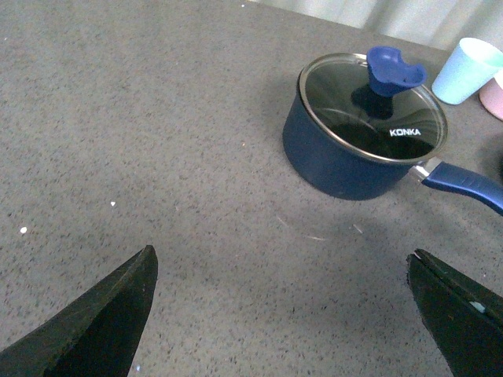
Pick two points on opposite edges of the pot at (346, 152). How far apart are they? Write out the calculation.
Real size: about 12.8 cm
Edge pixels: (391, 187), (404, 63)
Size in pixels = sqrt((404 - 391)^2 + (187 - 63)^2) = 125 px
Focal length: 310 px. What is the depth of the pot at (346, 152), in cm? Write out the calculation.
Depth = focal length * real size / size in pixels = 310 * 12.8 / 125 = 31.7 cm
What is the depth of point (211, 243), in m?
0.303
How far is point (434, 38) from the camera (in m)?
0.630
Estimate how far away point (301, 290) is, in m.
0.293
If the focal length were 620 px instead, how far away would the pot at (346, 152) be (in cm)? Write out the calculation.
Depth = focal length * real size / size in pixels = 620 * 12.8 / 125 = 63.5 cm
